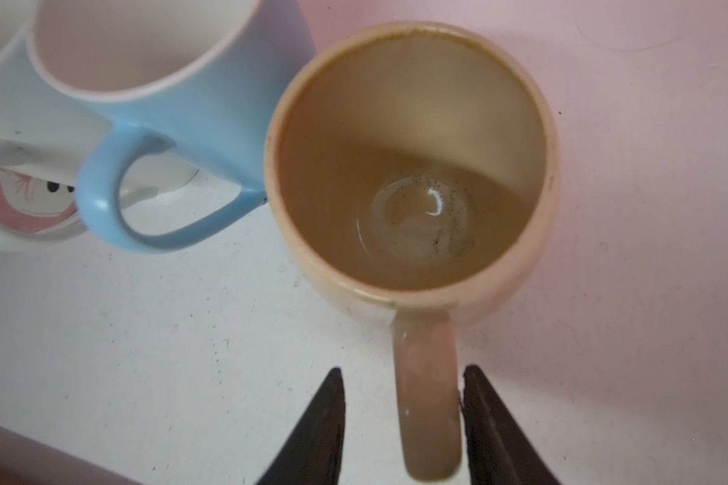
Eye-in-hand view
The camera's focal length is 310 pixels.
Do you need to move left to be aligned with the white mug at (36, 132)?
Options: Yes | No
Yes
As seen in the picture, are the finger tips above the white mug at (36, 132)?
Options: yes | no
no
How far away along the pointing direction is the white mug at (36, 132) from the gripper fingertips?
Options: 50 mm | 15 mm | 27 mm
50 mm
